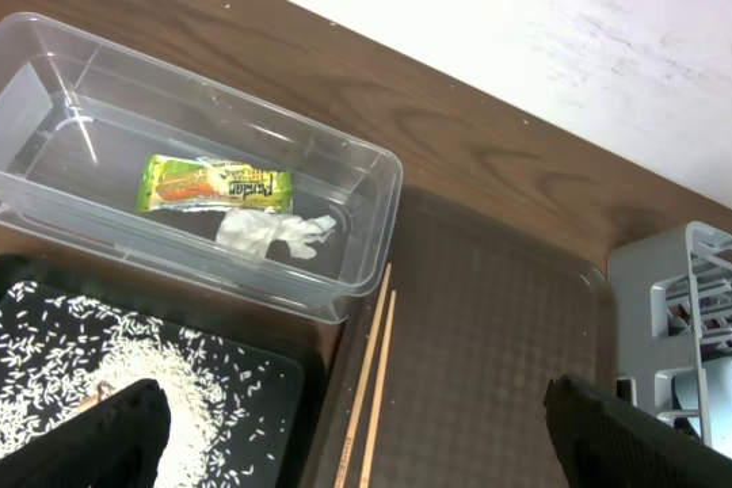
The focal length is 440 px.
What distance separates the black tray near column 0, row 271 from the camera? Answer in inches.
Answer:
Roughly 13.6 inches from the viewpoint.
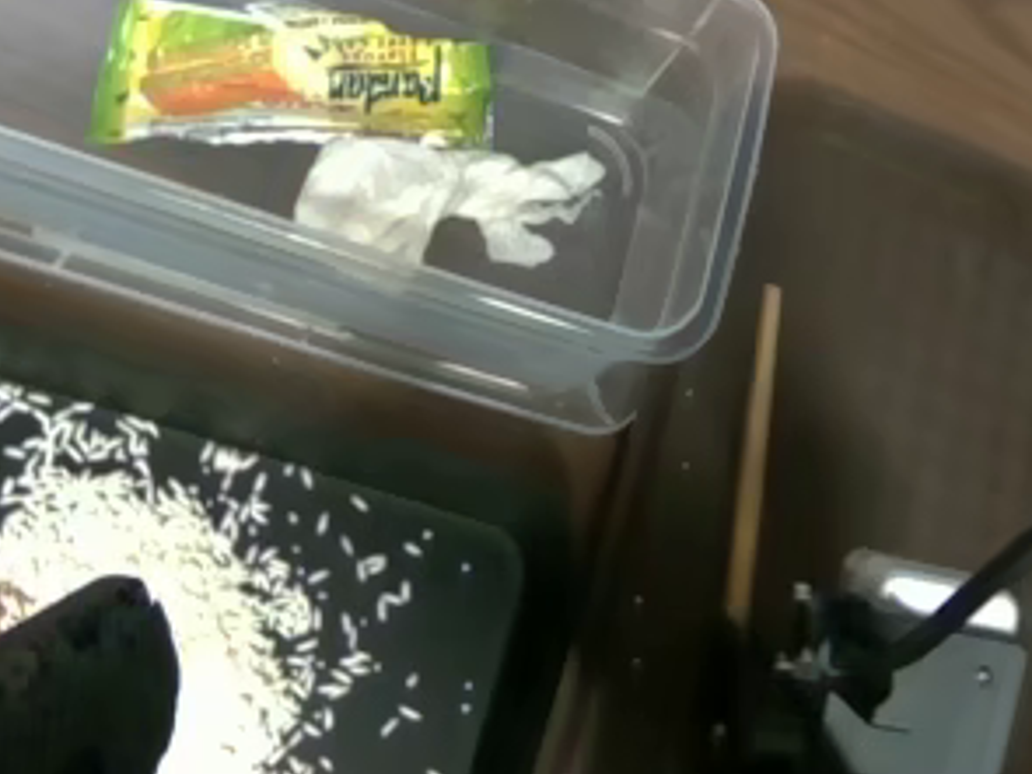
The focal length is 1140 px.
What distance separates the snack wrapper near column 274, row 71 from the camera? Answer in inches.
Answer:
Roughly 16.1 inches from the viewpoint.
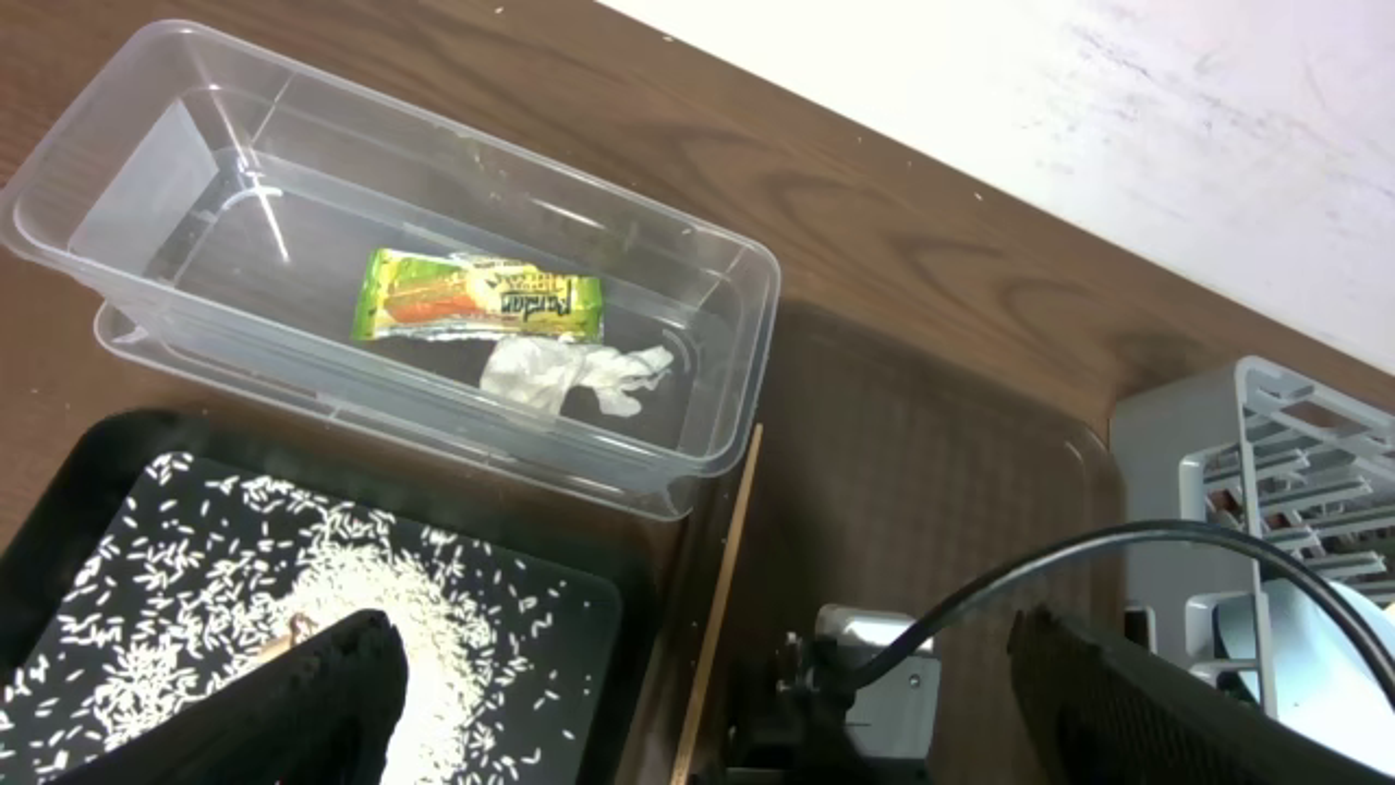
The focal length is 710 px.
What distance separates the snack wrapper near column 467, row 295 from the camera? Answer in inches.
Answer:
Roughly 16.1 inches from the viewpoint.
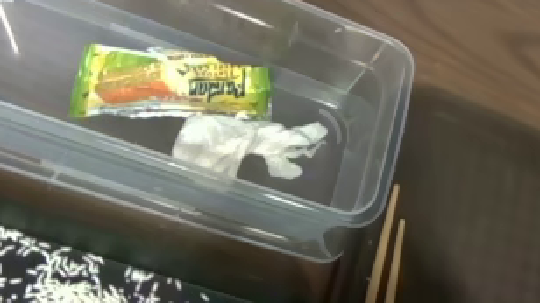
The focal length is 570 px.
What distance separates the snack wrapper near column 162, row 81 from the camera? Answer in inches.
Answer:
Roughly 16.1 inches from the viewpoint.
